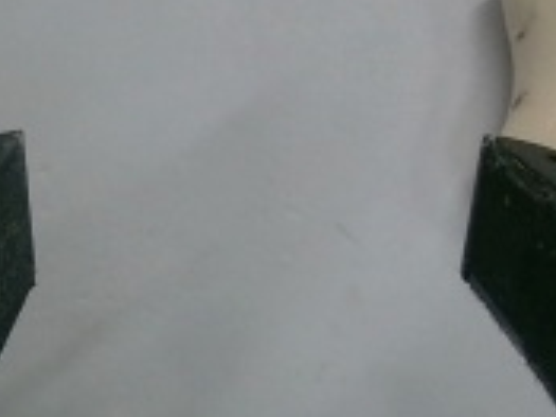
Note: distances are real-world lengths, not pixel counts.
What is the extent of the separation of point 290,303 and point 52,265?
5.7 centimetres

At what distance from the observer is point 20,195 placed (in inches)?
3.92

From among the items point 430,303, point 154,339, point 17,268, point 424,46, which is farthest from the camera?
point 424,46

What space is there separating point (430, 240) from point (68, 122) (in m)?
0.097

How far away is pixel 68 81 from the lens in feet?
0.564

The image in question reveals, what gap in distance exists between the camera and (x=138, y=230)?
0.534ft

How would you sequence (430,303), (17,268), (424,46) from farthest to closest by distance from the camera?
(424,46), (430,303), (17,268)

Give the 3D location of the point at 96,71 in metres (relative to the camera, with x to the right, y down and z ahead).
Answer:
(-0.047, -0.036, 0.175)

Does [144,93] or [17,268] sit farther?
[144,93]

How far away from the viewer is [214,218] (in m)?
0.169

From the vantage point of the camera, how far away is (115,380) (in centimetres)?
14.9

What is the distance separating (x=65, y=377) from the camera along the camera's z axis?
147 millimetres

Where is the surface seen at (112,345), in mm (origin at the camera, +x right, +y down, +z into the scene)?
(-37, 31, 152)

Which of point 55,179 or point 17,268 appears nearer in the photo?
point 17,268

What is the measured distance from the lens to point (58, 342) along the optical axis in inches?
5.87

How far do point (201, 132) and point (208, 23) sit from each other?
1.32 inches

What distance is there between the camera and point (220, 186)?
0.172 metres

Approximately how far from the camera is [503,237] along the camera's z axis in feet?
0.336

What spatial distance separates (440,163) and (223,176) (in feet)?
0.196

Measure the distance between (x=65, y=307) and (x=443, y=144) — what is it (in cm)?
10.9

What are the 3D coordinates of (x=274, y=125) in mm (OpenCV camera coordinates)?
(-1, -22, 182)

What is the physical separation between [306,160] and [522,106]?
0.184ft
